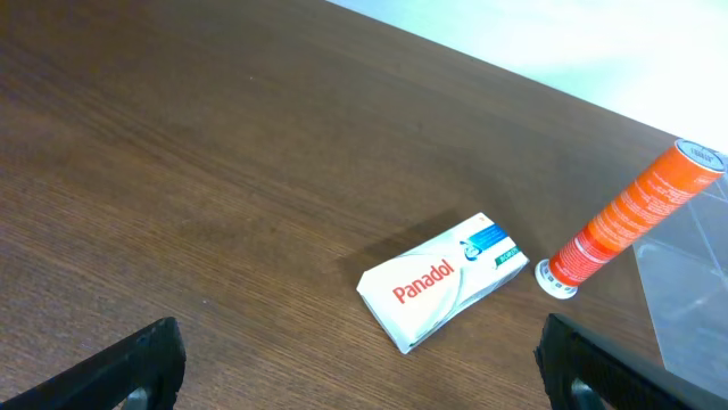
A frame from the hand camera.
**Question:** hey which is nearer the gripper tips, the orange tube at (688, 166) or the white-and-blue Panadol carton at (418, 289)?
**Answer:** The white-and-blue Panadol carton.

